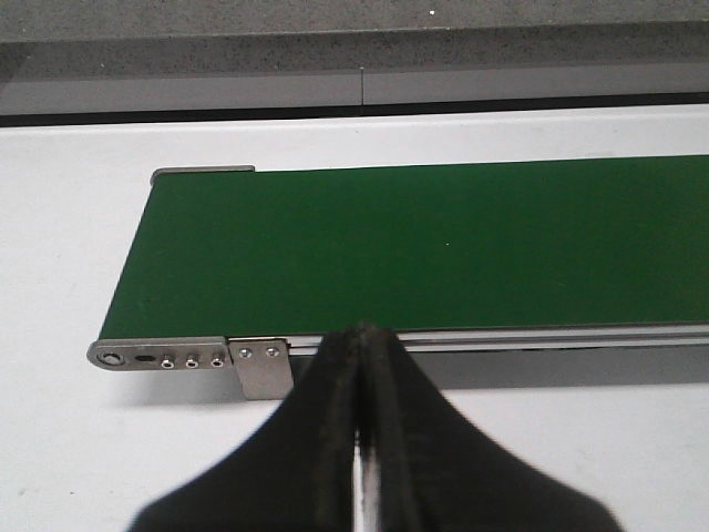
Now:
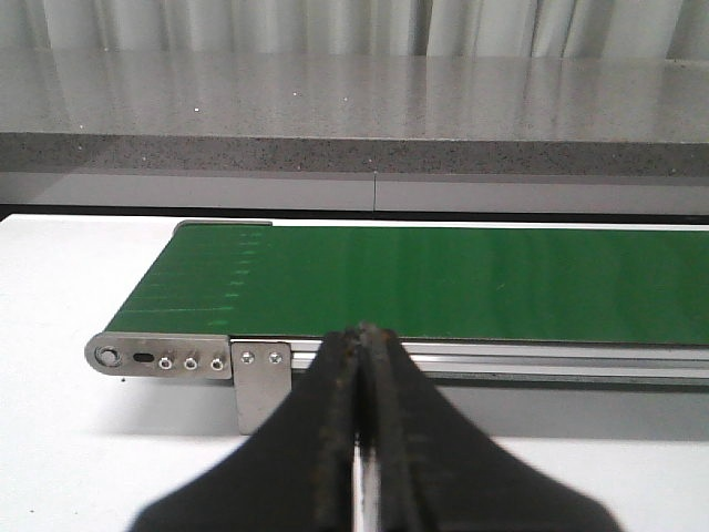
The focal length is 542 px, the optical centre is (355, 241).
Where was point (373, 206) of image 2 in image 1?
[361, 101]
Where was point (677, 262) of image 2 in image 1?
[674, 204]
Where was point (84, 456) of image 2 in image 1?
[108, 432]
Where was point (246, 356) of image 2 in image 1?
[244, 352]
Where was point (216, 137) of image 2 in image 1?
[179, 38]
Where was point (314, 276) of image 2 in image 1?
[302, 246]
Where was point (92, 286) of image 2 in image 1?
[78, 227]
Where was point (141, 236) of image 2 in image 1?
[116, 153]
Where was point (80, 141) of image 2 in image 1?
[27, 49]
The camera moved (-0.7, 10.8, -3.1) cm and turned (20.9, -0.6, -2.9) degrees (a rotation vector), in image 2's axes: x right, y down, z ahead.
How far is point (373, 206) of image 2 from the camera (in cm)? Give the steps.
In image 1: (361, 101)
Lens distortion: small
Corrected for the turn = (361, 101) rotated by (-20.9, 0.6, 2.9) degrees = (368, 302)
Shift in y = 302 − 206 = 96 px
Pixels from centre = 302 − 241 = 61 px
Depth = (focal length × move down − pixels from centre × move ahead) / shift = (542 × 10.8 − 61 × (-3.1)) / 96 = (5853.6 − (-189.1)) / 96 = 6042.7 / 96 = 62.9 cm
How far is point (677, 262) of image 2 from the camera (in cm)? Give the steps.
In image 1: (674, 204)
Lens distortion: small
Corrected for the turn = (674, 204) rotated by (-20.9, 0.6, 2.9) degrees = (694, 425)
Shift in y = 425 − 262 = 163 px
Pixels from centre = 425 − 241 = 184 px
Depth = (focal length × move down − pixels from centre × move ahead) / shift = (542 × 10.8 − 184 × (-3.1)) / 163 = (5853.6 − (-570.4)) / 163 = 6424 / 163 = 39.4 cm
